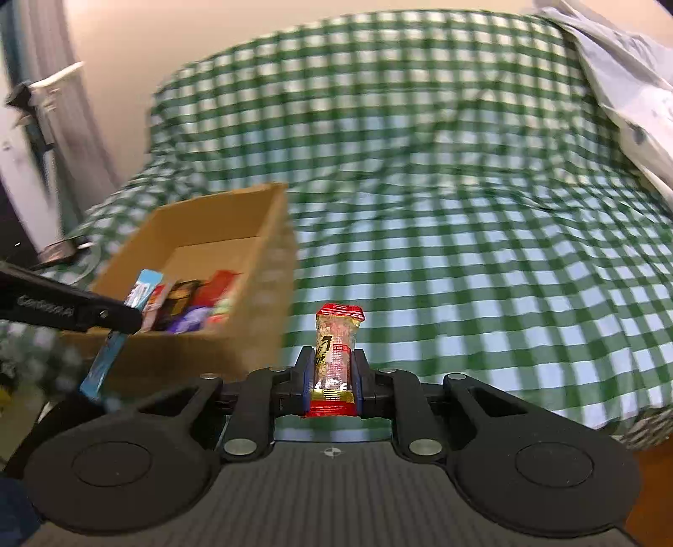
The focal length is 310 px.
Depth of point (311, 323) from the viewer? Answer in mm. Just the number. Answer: 430
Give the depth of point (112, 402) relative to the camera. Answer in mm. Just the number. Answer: 368
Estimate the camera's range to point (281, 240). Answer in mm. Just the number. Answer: 463
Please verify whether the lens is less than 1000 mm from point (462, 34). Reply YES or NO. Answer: YES
